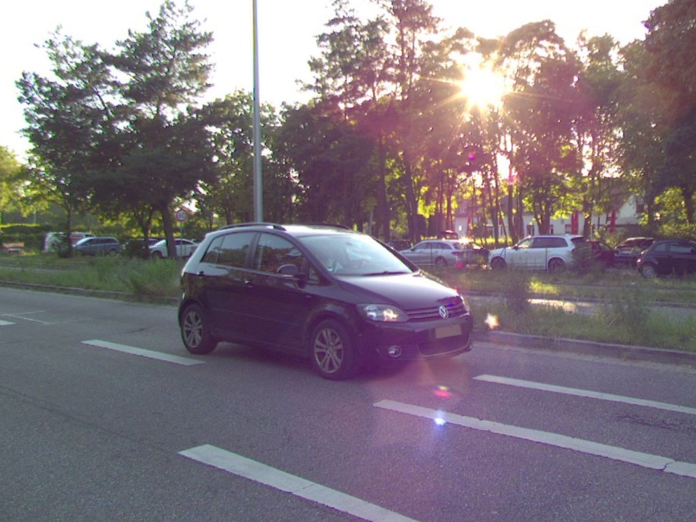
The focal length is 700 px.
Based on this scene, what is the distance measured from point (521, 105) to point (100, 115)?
25372mm

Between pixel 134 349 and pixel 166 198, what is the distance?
32.5m

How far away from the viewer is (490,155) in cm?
4506

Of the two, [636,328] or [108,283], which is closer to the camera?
[636,328]

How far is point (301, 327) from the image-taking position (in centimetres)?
753

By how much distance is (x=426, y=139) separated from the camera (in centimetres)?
4389

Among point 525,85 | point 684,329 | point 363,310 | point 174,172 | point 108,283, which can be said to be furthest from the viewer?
point 525,85

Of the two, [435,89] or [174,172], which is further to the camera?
[435,89]

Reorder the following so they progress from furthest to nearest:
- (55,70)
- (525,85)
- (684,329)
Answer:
1. (525,85)
2. (55,70)
3. (684,329)

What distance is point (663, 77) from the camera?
19.4m

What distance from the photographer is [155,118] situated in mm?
41753

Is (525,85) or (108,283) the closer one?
(108,283)

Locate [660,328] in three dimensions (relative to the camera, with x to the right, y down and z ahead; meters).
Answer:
(3.81, 0.81, 8.13)

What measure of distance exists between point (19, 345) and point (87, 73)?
32.6 metres

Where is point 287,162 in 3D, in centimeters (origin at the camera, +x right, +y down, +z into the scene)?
(-508, -821, 6110)

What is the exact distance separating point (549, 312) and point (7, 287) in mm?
17900

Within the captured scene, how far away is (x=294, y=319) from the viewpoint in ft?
25.4

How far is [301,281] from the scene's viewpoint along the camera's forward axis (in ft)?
25.1

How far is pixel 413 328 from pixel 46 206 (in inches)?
2157

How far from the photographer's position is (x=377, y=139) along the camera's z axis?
55.5 meters

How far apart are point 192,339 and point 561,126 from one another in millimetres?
39174

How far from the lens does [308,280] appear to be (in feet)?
24.6

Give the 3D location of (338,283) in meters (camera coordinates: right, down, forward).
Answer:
(-0.08, 0.23, 7.59)
